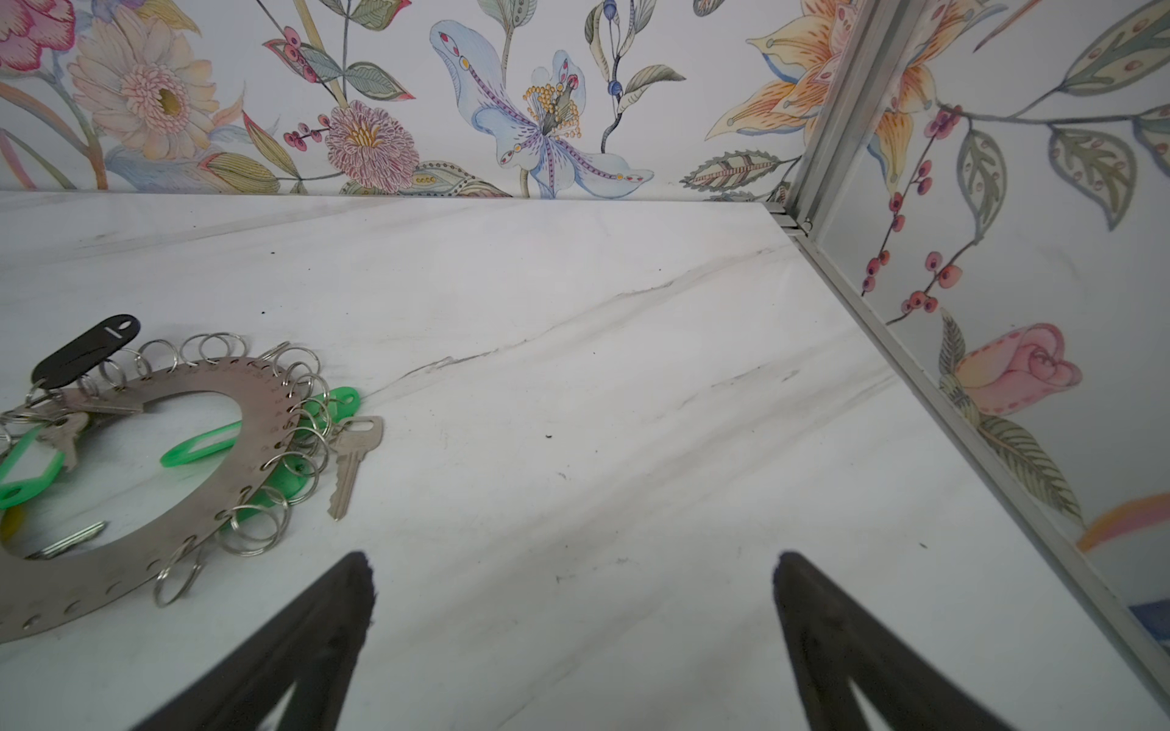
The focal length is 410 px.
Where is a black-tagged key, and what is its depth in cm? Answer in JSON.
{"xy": [116, 331], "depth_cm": 23.0}
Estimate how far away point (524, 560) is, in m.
0.18
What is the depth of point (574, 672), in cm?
15.0
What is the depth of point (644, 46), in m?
0.37
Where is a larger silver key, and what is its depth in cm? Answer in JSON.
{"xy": [355, 443], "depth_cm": 21.5}
